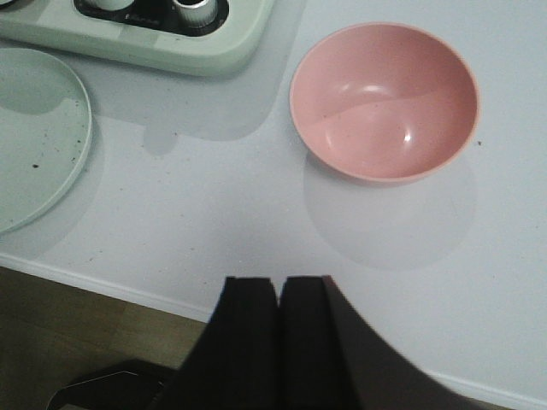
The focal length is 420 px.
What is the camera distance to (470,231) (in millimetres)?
326

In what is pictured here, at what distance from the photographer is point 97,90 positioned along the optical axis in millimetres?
395

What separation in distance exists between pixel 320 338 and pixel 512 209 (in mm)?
301

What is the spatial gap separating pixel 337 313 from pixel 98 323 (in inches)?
45.93

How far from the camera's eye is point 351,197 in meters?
0.343

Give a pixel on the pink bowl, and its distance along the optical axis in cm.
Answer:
(385, 101), 35.7 cm

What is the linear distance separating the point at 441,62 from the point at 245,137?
0.166 m

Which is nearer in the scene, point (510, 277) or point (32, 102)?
point (510, 277)

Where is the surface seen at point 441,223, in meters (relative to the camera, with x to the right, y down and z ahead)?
(0.133, 0.022, 0.329)

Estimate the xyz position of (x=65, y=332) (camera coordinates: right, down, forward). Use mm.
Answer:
(-538, 361, 1113)

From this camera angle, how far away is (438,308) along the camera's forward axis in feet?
1.005

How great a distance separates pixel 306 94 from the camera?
344mm

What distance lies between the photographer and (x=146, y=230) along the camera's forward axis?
0.342m

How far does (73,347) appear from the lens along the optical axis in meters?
1.098

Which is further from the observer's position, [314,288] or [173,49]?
[173,49]

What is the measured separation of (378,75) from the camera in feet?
1.179

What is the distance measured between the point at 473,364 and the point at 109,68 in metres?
0.391

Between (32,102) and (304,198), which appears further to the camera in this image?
(32,102)
